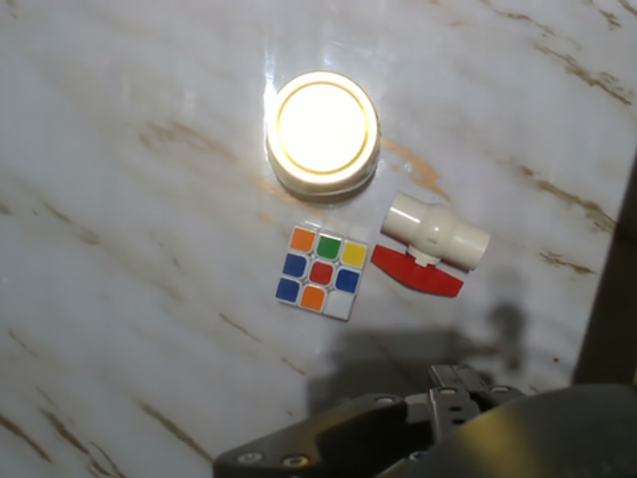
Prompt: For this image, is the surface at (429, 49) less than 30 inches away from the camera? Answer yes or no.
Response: yes

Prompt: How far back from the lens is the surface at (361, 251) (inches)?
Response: The scene depth at the surface at (361, 251) is 16.3 inches.

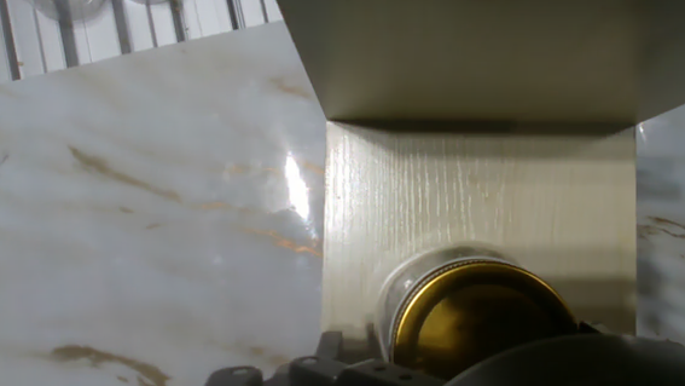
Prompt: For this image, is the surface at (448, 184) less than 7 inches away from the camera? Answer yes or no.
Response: no

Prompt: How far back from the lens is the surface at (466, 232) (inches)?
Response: The scene depth at the surface at (466, 232) is 11.5 inches.

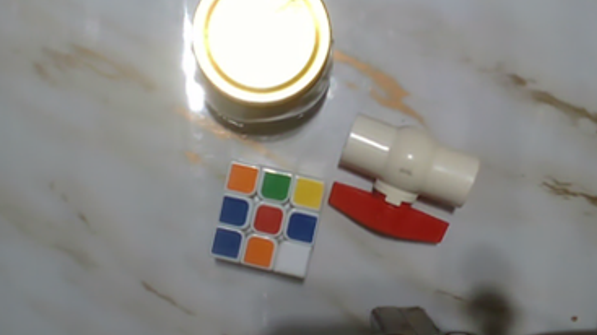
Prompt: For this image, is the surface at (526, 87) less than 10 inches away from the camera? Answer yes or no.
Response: no

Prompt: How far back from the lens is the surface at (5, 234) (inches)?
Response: The scene depth at the surface at (5, 234) is 17.6 inches.

